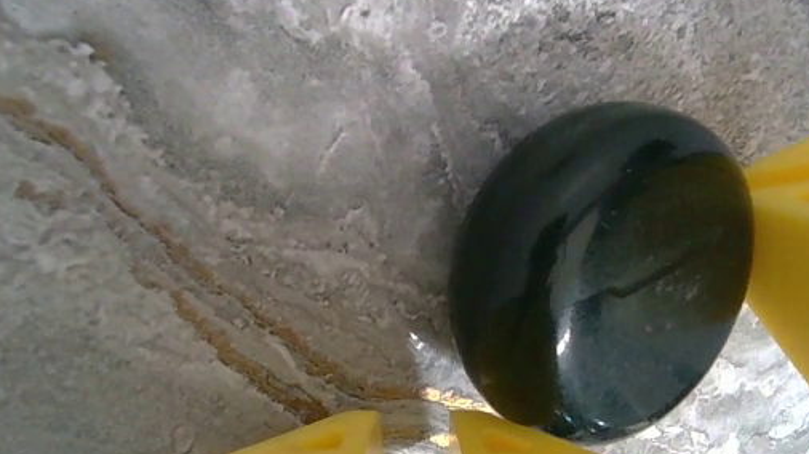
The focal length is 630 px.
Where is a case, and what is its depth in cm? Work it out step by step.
Pixel: (601, 272)
Edges: (544, 430), (656, 107)
Size in pixels = √((656 - 544)² + (430 - 107)²) = 342 px
True size ≈ 4.4 cm
Depth = focal length · true size / size in pixels = 630 · 4.4 / 342 = 8.1 cm
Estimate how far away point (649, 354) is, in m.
0.08
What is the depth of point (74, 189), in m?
0.07
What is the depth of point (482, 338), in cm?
8.0
